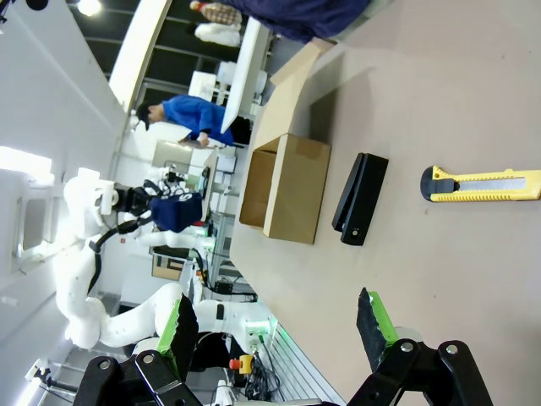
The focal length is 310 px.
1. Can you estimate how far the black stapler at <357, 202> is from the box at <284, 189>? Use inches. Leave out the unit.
6.2
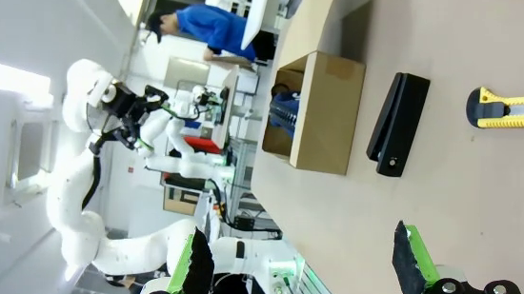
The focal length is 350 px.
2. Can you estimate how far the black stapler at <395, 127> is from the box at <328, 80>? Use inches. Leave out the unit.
6.5
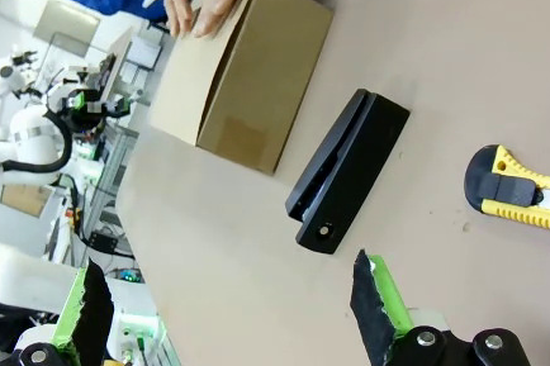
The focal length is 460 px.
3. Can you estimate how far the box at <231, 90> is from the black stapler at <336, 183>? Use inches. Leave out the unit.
6.4
